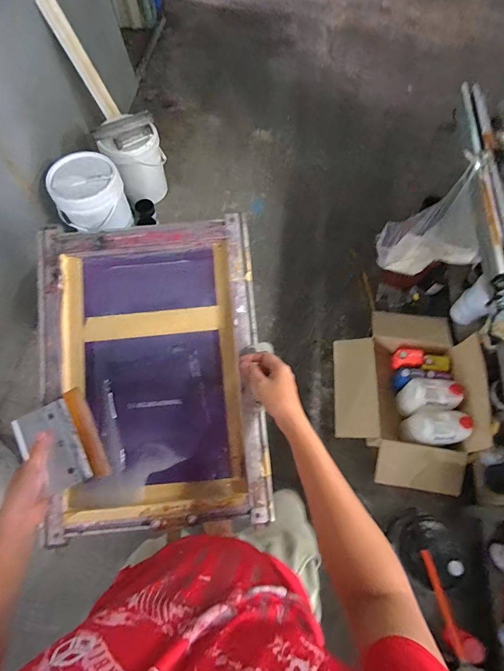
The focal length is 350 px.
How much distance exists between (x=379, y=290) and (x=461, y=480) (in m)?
0.90

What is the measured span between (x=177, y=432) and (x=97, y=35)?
2251 mm

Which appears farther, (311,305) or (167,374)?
(311,305)

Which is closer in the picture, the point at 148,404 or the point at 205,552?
the point at 205,552

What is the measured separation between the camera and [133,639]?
0.904 ft

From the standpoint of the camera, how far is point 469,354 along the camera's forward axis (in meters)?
1.36

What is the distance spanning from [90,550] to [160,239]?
1151 millimetres

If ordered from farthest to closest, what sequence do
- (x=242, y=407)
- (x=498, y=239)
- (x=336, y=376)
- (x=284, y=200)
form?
(x=284, y=200), (x=336, y=376), (x=498, y=239), (x=242, y=407)

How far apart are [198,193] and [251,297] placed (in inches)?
59.56

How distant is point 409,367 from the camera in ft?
4.82

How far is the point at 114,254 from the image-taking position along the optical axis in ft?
2.22

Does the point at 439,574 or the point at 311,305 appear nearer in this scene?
the point at 439,574

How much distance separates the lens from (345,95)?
2.17 m

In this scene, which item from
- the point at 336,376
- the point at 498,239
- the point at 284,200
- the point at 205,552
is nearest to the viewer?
the point at 205,552

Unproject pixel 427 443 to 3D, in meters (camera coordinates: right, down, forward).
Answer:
(0.639, 0.393, 1.277)

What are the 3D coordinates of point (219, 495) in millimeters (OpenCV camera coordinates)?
(-57, 279, 612)

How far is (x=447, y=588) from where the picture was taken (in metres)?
1.07

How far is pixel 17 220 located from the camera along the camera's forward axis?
1.52 metres

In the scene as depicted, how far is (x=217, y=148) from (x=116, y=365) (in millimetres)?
2028

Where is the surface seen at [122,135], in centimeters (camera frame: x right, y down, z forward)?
(-62.9, -97.3, 170.8)

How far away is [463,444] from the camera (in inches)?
51.29

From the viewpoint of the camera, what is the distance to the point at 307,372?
161.8cm

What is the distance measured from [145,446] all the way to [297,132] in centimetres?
220.4
